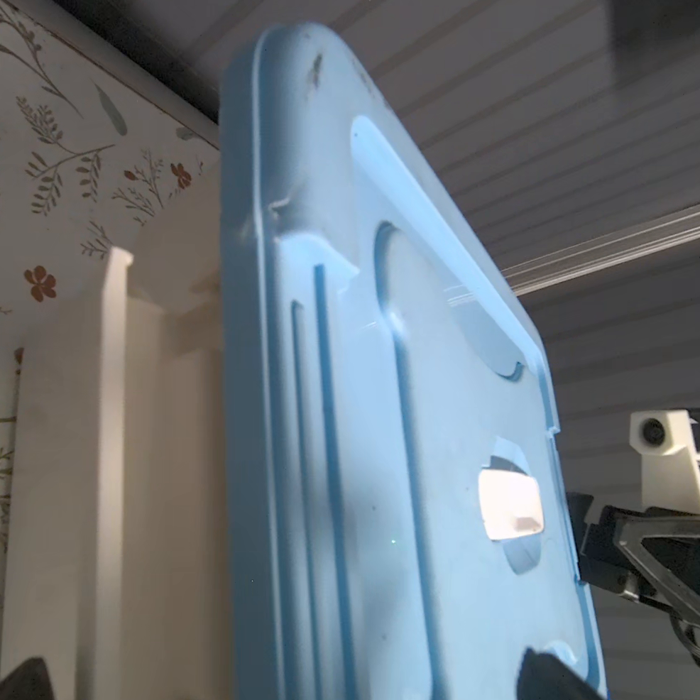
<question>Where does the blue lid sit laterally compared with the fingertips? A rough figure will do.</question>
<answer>3 cm right, more or less.</answer>
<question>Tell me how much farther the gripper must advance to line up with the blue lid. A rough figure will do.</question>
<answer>Estimated 5 cm.</answer>
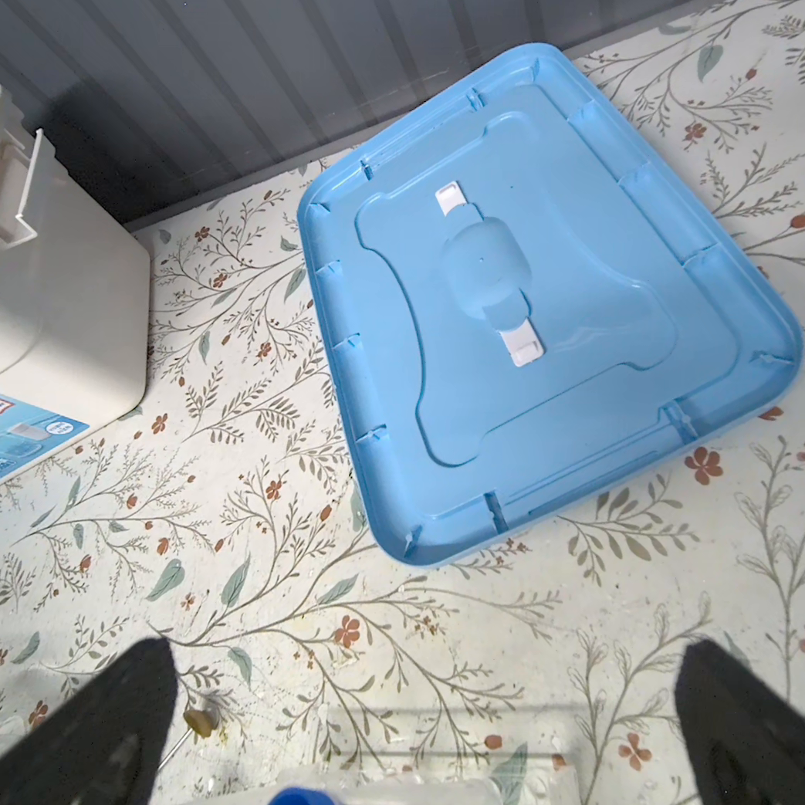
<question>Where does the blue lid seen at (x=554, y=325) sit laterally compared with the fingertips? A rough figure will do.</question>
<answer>8 cm right, more or less.</answer>
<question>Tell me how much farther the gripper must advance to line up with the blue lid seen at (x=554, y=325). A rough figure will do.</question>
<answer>Estimated 23 cm.</answer>
